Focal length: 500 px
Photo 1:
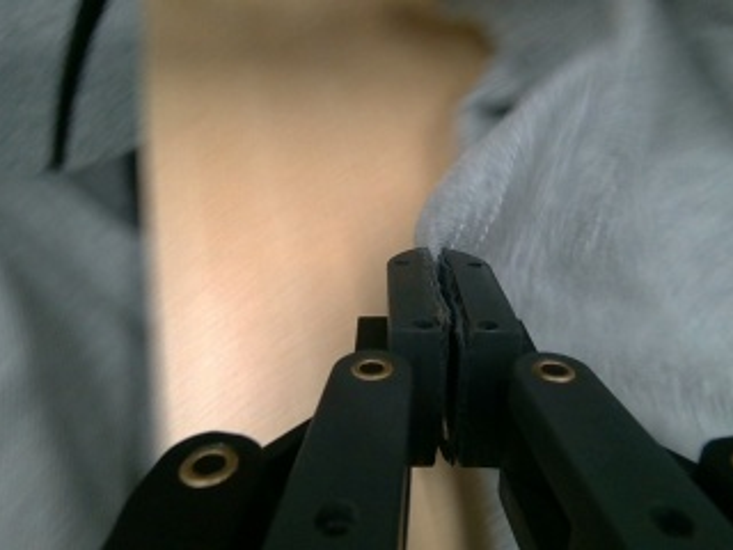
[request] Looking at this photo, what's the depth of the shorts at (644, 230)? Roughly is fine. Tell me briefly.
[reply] Around 17 cm.
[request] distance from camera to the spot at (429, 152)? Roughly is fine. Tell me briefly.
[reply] Estimated at 19 cm.
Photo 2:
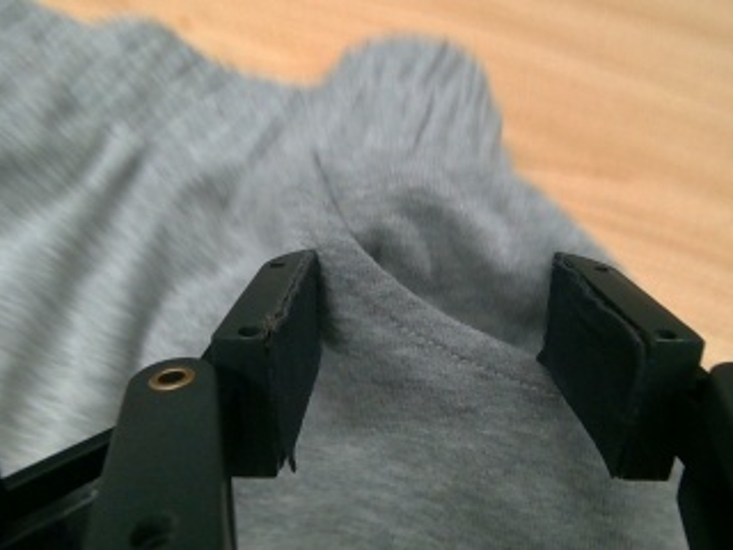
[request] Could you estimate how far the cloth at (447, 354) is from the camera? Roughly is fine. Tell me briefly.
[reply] Maybe 10 cm.
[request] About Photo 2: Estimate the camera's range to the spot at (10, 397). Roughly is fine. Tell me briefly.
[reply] 10 cm.
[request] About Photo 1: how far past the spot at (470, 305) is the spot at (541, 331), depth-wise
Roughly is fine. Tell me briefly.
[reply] 7 cm more distance.
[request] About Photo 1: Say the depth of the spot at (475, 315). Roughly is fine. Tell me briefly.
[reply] 8 cm, roughly.
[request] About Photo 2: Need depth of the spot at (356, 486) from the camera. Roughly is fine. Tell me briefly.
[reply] About 9 cm.
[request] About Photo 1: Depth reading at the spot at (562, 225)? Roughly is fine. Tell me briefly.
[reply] Maybe 17 cm.
